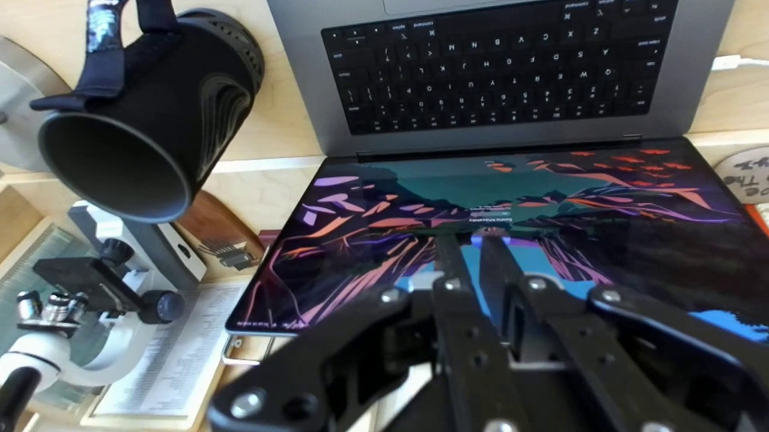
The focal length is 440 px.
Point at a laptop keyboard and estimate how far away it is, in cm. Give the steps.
Pixel: (543, 60)
Edge pixels: (334, 76), (663, 53)
Apparent size = √((663 − 334)² + (76 − 53)²) = 330 px
Physical size ≈ 27.8 cm
Depth = focal length × physical size ÷ apparent size = 440 × 27.8 ÷ 330 = 37.1 cm
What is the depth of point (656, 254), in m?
0.294
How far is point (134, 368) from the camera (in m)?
0.564
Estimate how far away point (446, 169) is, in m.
0.427
